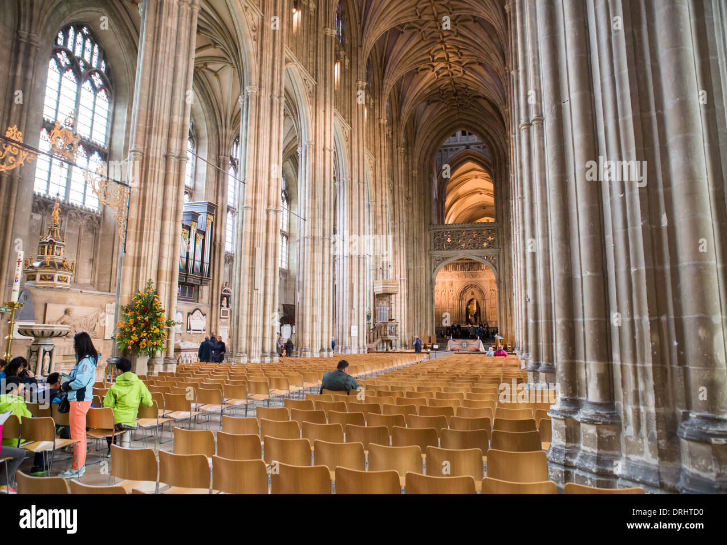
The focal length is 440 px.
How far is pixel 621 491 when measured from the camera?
217 centimetres

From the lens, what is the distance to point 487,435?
3739 millimetres

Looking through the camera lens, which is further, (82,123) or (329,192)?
(329,192)

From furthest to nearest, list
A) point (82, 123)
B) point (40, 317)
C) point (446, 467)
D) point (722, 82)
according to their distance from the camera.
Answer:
point (82, 123) → point (40, 317) → point (722, 82) → point (446, 467)

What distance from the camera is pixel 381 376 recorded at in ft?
30.6

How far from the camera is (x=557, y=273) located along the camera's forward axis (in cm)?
441

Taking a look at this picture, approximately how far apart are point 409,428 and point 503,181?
36.3 metres

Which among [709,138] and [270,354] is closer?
[709,138]

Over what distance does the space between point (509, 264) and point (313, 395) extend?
101ft

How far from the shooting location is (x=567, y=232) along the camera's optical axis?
4.41 meters

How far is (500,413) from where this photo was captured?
16.6 feet

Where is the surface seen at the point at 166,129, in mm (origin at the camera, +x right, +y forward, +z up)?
(-5030, 11189, 3654)

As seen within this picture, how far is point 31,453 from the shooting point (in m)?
4.54

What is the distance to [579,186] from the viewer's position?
4.14 m

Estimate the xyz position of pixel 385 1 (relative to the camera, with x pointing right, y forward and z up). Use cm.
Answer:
(129, 2545, 1568)

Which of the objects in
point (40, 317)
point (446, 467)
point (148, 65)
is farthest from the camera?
point (40, 317)

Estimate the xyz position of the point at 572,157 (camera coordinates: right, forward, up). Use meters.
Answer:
(2.16, 4.54, 1.18)

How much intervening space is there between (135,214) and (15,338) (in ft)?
18.0

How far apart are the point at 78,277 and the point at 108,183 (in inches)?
317

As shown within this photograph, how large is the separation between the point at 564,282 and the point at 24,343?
567 inches

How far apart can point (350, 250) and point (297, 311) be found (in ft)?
19.6

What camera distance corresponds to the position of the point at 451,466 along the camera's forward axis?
2973 mm

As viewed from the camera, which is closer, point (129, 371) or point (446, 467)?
point (446, 467)
